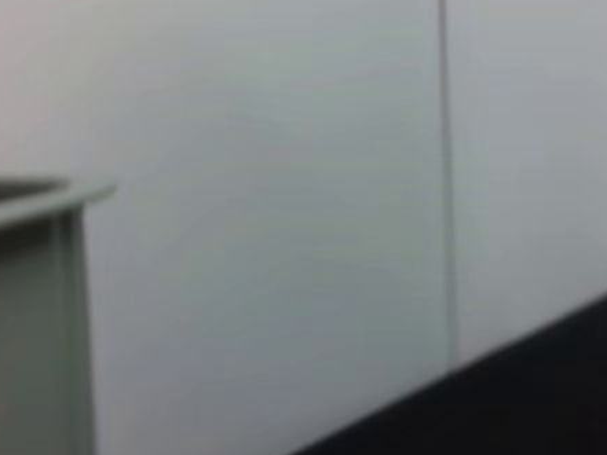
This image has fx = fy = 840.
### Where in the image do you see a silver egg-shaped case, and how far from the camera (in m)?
silver egg-shaped case not visible

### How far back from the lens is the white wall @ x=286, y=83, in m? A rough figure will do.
about 0.53 meters

